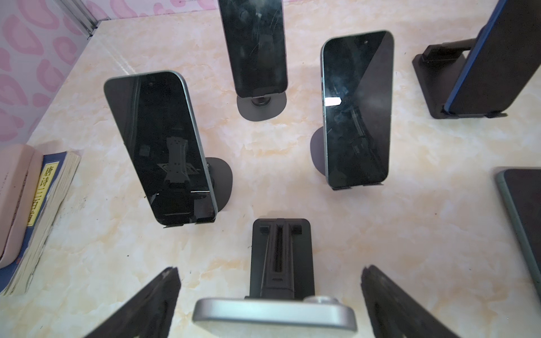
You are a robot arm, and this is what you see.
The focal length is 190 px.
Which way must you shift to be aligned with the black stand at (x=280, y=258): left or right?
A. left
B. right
B.
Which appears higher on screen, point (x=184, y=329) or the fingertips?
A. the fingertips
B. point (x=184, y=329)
A.
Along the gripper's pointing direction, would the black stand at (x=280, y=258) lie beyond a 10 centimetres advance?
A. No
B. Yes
A.
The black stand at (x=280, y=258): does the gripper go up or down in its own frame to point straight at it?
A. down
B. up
A.
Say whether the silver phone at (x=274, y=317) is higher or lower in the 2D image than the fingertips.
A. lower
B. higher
A.
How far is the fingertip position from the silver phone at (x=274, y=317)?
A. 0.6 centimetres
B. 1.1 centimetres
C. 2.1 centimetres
C.
